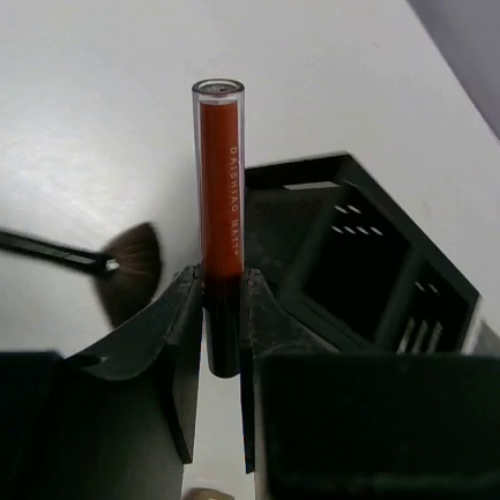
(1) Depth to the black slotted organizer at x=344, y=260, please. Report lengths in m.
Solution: 0.368 metres.
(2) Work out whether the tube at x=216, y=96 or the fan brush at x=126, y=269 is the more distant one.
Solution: The fan brush.
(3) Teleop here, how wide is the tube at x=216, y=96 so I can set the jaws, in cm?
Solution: 1.2 centimetres.
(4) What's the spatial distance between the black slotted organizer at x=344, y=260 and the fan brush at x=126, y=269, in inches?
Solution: 6.8 inches.
